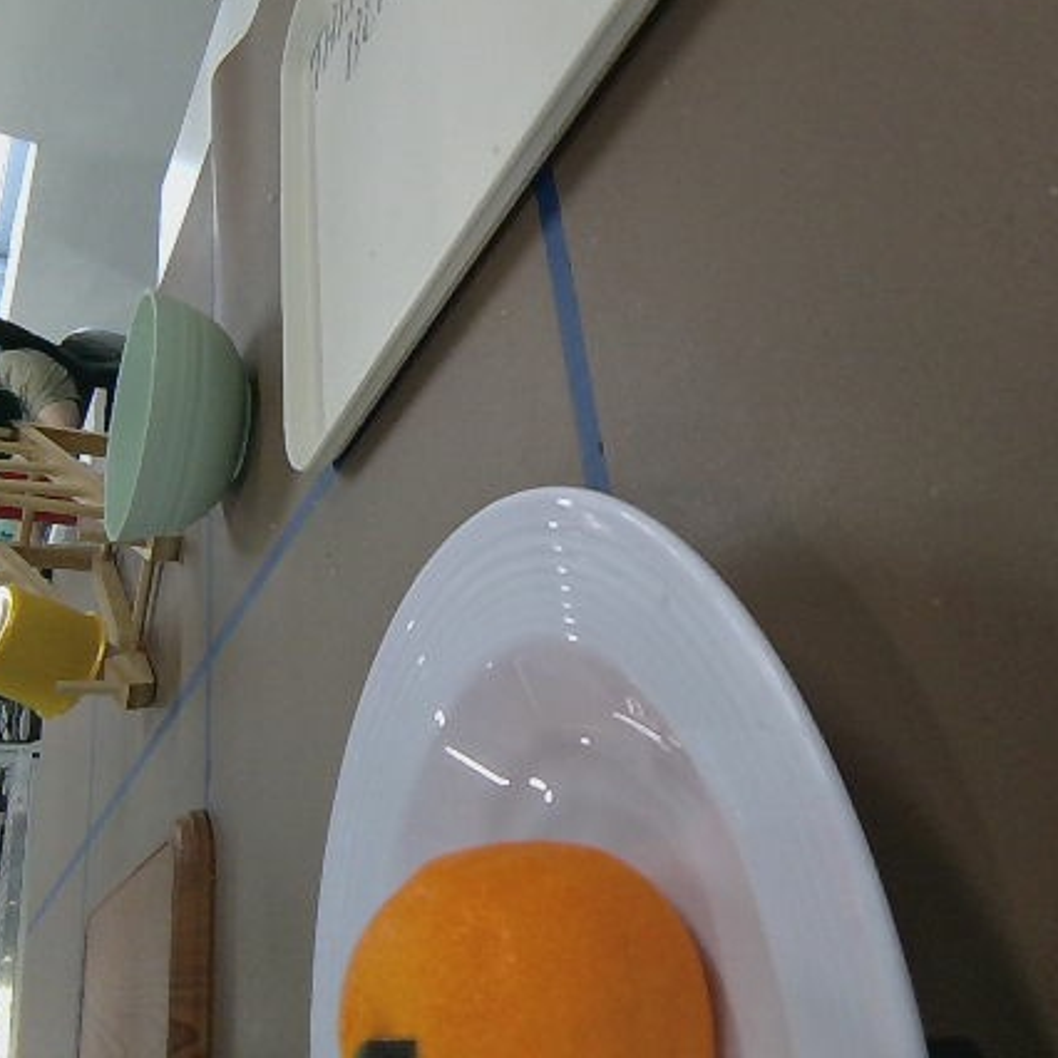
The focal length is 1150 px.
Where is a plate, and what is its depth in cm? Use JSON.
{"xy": [574, 686], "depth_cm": 23.4}
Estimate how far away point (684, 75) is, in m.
0.268
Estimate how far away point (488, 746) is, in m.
0.265
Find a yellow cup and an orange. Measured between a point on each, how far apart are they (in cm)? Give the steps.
Yellow cup: at (23, 642), depth ≈ 73.5 cm
Orange: at (520, 947), depth ≈ 19.4 cm
Difference across the image ≈ 34.0 cm
Depth difference = 73.5 - 19.4 = 54.1 cm
Distance = √(difference across the image² + depth difference²) = √(34.0² + 54.1²) = 63.9 cm
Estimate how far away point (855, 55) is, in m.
0.216
